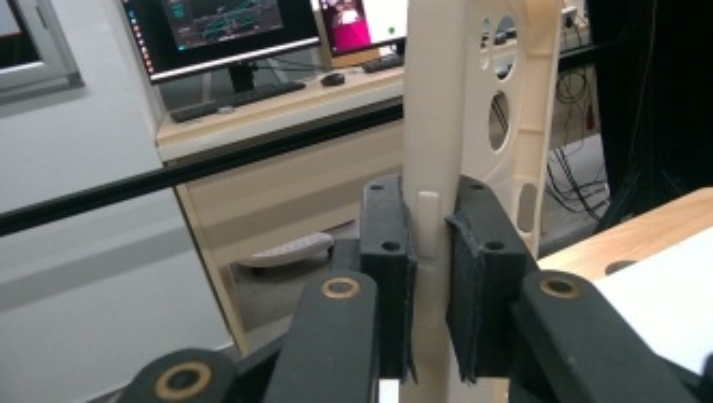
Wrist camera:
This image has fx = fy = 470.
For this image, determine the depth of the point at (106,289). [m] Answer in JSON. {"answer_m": 1.31}
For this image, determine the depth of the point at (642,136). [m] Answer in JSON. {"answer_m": 1.38}
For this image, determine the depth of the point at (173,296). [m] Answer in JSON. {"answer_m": 1.38}
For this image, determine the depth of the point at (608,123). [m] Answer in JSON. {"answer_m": 1.42}
